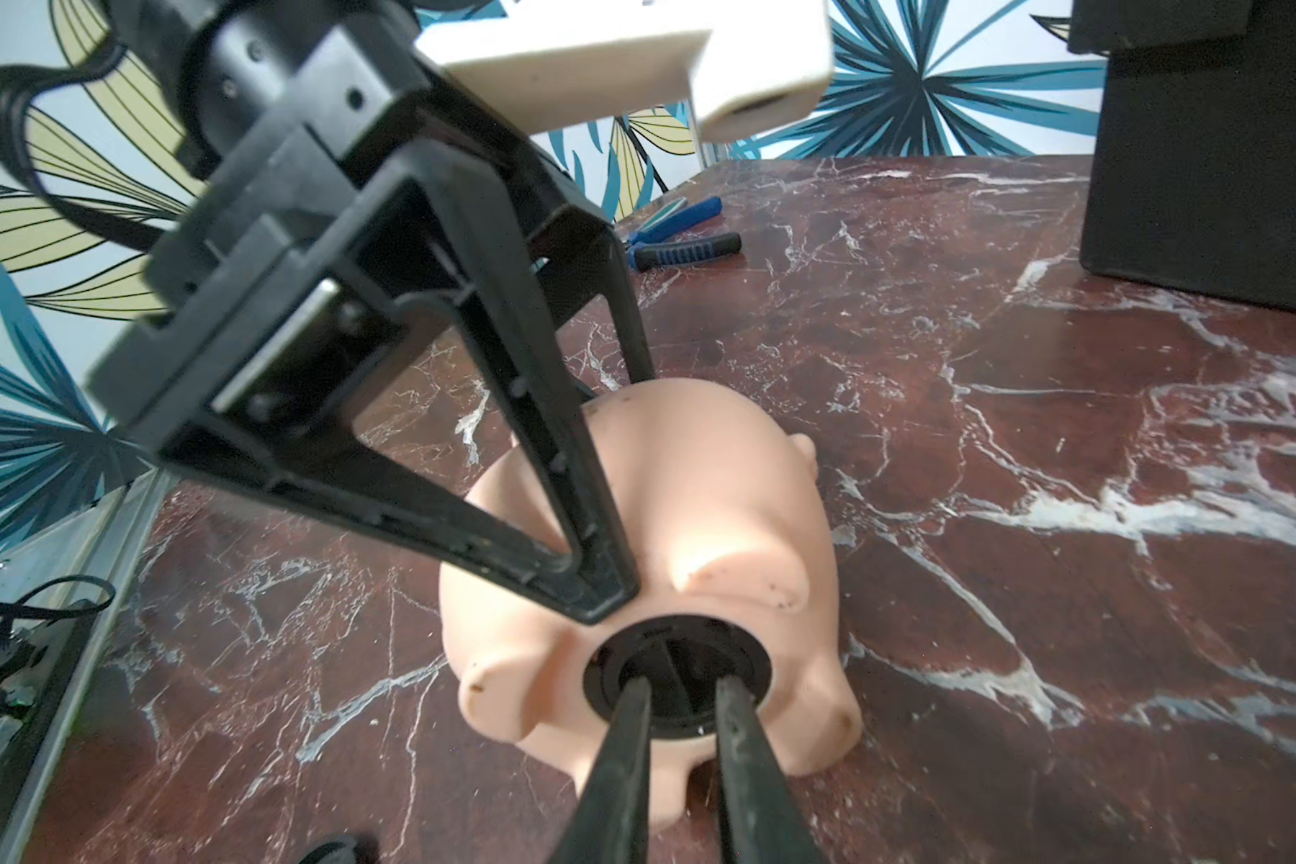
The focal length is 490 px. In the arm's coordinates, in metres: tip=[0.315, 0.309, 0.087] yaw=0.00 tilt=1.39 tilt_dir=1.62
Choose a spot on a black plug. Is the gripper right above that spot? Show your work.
Black plug: at (678, 666)
Going straight down, the gripper lands at: (753, 833)
Offset right in the picture ≈ -0.004 m
Offset up in the picture ≈ 0.013 m
Picture right, in the arm's axes = (cos(yaw), sin(yaw)) = (cos(0.00), sin(0.00)) = (1.000, 0.000)
Picture up, in the arm's axes = (-sin(yaw), cos(yaw)) = (0.000, 1.000)
Move = offset right × picture right + offset up × picture up = -0.004 × (1.000, 0.000) + 0.013 × (0.000, 1.000) = (-0.004, 0.013) m
Target = tip + move = (0.315, 0.309) + (-0.004, 0.013) = (0.311, 0.322) m
Length of the move = √((-0.004)² + 0.013²) = 0.014 m
Lined up (within 0.02 m)? 0.014 < 0.02, so yes
